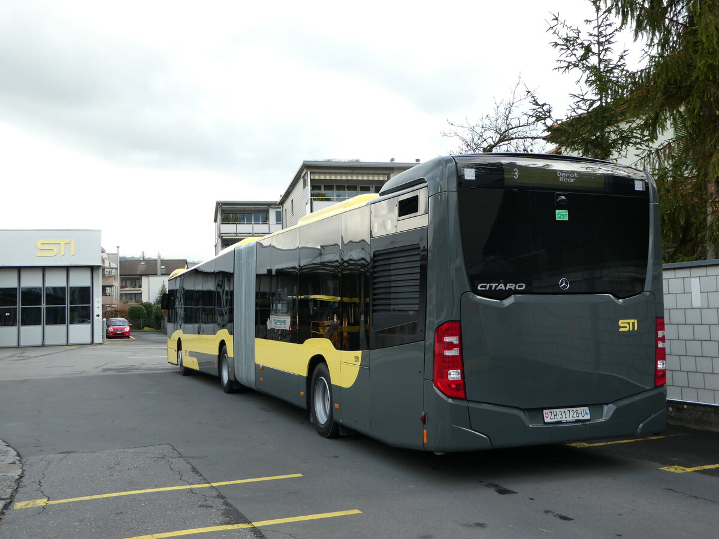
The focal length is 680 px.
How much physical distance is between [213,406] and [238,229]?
59.7m

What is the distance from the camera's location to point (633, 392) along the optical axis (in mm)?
6855

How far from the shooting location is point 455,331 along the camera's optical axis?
6.24 metres

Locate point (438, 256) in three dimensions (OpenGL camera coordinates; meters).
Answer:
(0.74, 0.12, -6.38)

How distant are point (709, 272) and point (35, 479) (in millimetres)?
8569

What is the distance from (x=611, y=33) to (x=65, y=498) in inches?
486

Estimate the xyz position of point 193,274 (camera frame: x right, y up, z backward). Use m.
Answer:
(-4.53, -0.14, -18.64)

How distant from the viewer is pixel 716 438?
8.48 metres

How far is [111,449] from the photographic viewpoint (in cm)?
842

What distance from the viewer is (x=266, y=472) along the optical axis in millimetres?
7055

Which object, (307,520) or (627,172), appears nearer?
(307,520)

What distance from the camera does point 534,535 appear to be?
4902 millimetres

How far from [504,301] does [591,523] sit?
82.4 inches

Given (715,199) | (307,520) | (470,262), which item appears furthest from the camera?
(715,199)

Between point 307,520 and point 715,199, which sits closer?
point 307,520

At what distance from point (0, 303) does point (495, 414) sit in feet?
133

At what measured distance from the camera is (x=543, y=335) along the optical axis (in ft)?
21.4

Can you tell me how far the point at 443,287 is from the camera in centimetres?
630

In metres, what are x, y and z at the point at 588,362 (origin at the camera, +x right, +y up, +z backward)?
(2.23, -0.91, -6.66)

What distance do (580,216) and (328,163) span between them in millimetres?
40736

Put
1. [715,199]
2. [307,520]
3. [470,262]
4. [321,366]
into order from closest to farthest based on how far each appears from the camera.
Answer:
[307,520] < [470,262] < [321,366] < [715,199]

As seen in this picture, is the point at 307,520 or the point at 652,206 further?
the point at 652,206

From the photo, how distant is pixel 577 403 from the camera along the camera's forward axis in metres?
6.60
